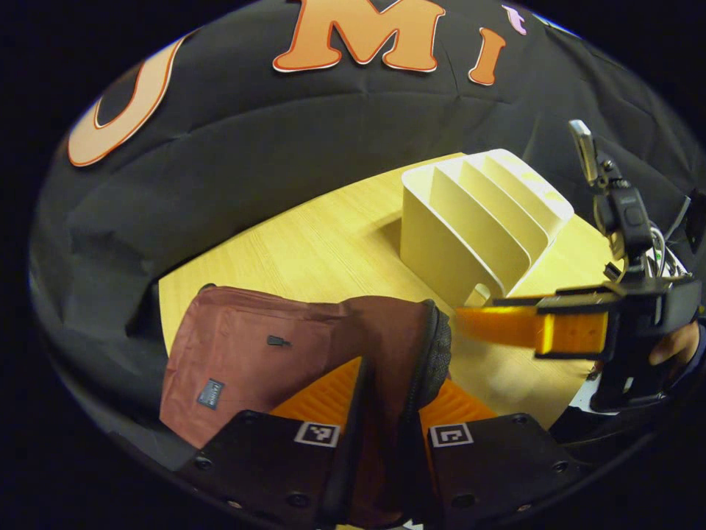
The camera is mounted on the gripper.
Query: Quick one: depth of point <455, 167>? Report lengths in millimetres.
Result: 372
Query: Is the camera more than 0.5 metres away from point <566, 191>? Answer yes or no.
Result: yes
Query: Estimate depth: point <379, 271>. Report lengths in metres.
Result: 0.440
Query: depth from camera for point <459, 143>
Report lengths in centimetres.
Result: 69.9
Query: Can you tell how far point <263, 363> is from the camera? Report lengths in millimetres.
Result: 271
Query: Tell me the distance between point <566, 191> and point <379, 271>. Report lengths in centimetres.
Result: 92.0
